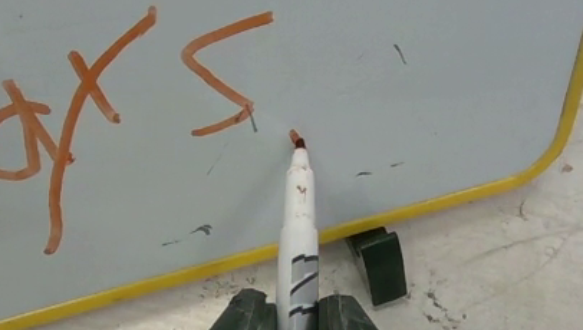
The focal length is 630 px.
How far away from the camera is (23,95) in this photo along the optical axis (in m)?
0.147

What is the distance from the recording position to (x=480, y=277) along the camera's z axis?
22.7 cm

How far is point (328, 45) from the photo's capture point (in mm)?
164

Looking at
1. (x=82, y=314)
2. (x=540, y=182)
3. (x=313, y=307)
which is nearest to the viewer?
(x=313, y=307)

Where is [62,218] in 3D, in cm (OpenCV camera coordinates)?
(-6.2, 1.5, 17.0)

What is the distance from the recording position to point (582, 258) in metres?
0.234

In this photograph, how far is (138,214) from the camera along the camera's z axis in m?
0.176

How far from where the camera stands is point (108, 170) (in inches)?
6.51

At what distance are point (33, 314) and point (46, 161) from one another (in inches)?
2.23

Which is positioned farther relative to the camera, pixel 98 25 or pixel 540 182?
pixel 540 182

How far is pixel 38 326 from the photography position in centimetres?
20.5

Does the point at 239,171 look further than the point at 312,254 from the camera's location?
Yes

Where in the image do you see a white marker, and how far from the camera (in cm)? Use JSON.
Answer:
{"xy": [296, 246], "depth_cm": 15.0}

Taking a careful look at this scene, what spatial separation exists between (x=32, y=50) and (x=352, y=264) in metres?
0.130

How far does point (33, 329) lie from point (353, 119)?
12.6 centimetres

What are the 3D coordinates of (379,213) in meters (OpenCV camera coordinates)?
(0.029, 0.016, 0.206)

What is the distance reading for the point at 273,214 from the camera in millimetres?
192

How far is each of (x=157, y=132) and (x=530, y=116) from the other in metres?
0.118
